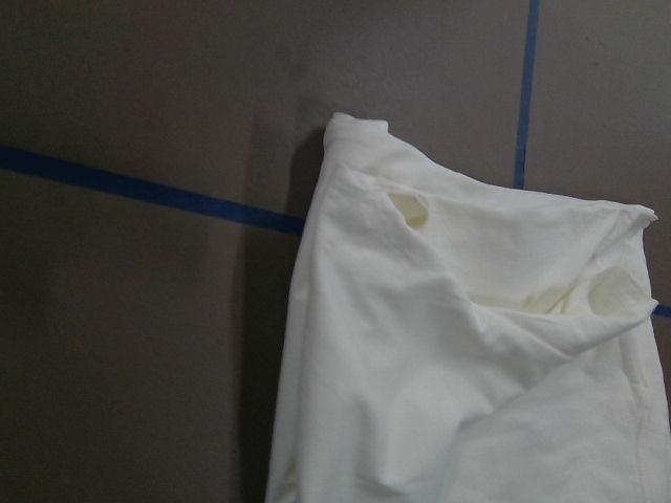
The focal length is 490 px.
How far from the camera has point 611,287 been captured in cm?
36.6

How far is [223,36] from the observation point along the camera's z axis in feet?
0.851

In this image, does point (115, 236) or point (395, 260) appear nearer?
point (115, 236)

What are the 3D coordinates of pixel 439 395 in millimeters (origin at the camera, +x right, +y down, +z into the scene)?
(61, 83, 287)

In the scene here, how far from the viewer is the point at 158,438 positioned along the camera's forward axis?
0.238m

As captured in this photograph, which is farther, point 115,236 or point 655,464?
point 655,464

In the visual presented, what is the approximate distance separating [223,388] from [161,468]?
47 mm

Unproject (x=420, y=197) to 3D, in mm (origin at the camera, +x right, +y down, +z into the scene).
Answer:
(51, -34, 292)

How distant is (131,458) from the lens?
0.762 ft

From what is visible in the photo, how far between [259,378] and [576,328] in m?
0.217

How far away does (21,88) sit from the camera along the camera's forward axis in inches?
8.59

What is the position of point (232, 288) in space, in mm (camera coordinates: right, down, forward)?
(-55, 18, 256)

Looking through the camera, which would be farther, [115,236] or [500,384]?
[500,384]

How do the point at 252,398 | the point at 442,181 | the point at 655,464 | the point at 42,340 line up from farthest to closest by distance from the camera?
1. the point at 655,464
2. the point at 442,181
3. the point at 252,398
4. the point at 42,340

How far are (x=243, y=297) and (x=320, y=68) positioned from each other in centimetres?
13.9

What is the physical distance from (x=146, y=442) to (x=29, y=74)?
18.0 centimetres

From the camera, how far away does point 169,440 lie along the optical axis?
0.240m

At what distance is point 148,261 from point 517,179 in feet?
0.830

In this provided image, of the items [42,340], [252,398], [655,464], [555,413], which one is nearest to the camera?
[42,340]

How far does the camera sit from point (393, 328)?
0.275 metres

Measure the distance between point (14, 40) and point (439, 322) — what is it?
255mm

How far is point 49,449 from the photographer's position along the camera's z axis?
219 mm

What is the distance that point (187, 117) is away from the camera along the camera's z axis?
0.250 meters
